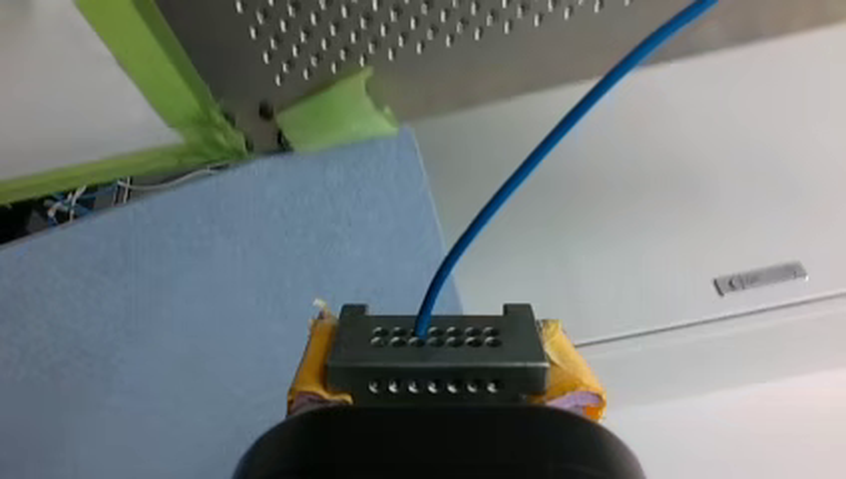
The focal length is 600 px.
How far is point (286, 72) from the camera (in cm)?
41.5
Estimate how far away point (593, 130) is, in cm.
95.9
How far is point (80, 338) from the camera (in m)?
0.550
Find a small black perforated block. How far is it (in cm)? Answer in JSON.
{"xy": [477, 364], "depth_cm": 10.8}
